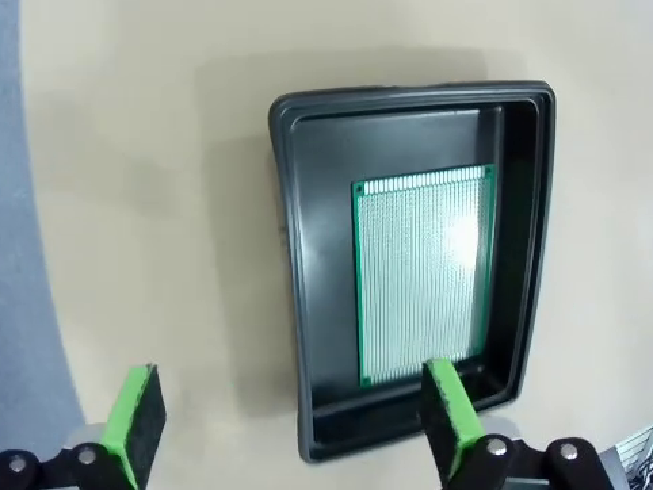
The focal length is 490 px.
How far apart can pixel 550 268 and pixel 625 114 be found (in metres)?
0.113

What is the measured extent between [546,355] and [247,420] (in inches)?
8.35

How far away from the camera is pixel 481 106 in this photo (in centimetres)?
22.9

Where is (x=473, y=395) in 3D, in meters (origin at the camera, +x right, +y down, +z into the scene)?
(0.090, 0.092, 0.280)

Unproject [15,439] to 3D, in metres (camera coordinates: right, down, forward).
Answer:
(-0.906, 0.592, 1.160)

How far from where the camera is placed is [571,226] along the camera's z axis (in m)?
0.284

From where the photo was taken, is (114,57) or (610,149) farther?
(610,149)

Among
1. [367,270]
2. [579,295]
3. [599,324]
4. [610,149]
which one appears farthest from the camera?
[599,324]

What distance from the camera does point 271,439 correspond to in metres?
0.275

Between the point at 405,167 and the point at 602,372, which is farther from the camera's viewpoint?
the point at 602,372

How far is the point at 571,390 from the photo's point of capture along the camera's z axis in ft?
1.151

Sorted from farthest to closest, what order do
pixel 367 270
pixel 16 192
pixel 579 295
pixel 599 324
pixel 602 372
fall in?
pixel 16 192, pixel 602 372, pixel 599 324, pixel 579 295, pixel 367 270

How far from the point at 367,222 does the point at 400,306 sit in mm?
55

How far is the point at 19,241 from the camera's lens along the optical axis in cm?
96.7

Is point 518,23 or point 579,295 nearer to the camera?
point 518,23

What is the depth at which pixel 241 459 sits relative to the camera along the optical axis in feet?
0.903

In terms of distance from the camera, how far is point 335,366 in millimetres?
264

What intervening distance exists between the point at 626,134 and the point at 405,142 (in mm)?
169

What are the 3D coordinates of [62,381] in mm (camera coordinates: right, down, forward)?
(-690, 370, 1129)

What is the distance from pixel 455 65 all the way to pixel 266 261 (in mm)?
133

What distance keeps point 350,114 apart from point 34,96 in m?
0.136

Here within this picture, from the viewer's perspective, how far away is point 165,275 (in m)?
0.218

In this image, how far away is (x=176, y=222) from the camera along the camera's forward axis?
0.691 ft
